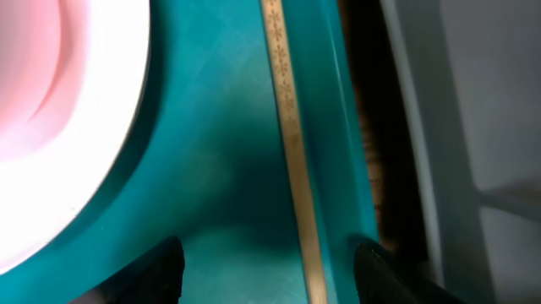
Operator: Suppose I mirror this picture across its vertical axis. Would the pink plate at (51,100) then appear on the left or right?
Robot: right
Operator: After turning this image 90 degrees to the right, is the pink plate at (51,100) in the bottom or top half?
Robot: top
